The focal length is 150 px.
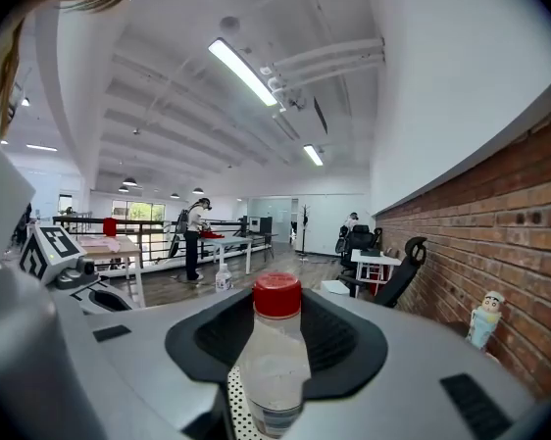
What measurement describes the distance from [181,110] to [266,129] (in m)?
2.126

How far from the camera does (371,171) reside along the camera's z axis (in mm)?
3675

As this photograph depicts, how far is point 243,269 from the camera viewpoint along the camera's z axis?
3.371 metres

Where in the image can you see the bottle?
[276,365]

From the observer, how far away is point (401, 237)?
4.894ft

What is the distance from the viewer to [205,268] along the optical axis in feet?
10.275

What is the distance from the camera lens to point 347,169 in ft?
14.586

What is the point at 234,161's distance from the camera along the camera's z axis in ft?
18.315

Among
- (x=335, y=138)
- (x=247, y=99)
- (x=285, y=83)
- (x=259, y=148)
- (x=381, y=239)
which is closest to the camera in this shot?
(x=285, y=83)

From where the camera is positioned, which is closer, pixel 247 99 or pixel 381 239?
pixel 247 99

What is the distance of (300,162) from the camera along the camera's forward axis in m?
5.249

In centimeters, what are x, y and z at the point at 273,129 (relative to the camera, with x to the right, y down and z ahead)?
(-6.8, -230.8, 341.3)

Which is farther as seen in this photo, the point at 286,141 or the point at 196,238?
the point at 286,141

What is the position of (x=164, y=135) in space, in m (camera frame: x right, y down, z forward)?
(-3.275, -2.450, 3.367)

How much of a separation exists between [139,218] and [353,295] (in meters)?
7.885

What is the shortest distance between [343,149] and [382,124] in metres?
2.075

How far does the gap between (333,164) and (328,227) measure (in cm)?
219.7

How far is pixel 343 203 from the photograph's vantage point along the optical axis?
4516mm
